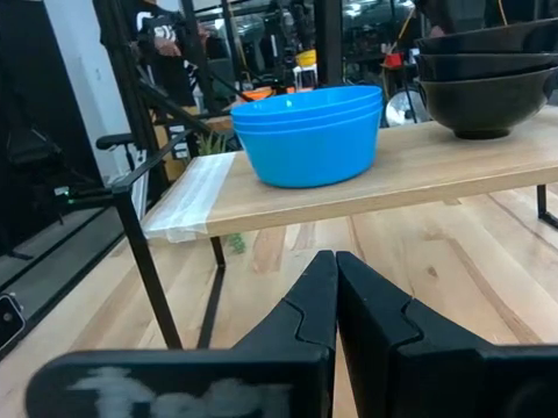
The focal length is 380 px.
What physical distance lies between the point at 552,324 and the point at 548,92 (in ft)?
0.637

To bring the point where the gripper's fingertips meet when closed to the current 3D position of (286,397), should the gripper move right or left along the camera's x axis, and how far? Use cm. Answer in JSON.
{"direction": "left", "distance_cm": 1.8}

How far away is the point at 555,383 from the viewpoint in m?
0.033

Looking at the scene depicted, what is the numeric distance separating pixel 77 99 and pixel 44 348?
3497 millimetres

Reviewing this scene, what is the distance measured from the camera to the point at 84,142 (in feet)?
11.067

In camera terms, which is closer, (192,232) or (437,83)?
(192,232)

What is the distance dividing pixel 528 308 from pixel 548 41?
0.747 ft

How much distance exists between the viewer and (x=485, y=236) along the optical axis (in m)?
0.454

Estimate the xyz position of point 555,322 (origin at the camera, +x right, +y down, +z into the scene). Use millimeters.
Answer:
(239, 98, 306)

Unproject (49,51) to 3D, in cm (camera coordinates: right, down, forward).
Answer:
(-175.6, -121.0, 301.8)

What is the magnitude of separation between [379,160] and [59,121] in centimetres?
336.3

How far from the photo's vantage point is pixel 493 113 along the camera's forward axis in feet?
0.943

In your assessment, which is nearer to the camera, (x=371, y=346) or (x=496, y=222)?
(x=371, y=346)

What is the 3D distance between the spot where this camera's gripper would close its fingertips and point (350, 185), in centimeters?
17.7

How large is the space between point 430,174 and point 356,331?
21.7cm

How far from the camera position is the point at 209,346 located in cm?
36.3

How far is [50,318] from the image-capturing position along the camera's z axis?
1.492 ft

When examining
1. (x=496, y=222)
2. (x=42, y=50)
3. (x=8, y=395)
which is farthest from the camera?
(x=42, y=50)

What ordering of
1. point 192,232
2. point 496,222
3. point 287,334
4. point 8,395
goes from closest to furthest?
point 287,334, point 192,232, point 8,395, point 496,222

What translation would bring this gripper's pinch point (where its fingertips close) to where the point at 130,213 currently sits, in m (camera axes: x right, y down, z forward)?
(-0.117, -0.016, 0.150)

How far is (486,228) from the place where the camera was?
471 mm

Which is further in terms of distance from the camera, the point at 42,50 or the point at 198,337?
the point at 42,50

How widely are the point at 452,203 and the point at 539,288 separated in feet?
0.728

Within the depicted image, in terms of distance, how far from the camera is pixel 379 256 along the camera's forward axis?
17.98 inches

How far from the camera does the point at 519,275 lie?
37.2 centimetres

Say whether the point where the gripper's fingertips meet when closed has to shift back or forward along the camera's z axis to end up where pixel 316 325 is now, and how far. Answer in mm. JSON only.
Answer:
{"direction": "back", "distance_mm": 44}

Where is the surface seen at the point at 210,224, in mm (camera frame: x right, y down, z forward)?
(-46, 11, 261)
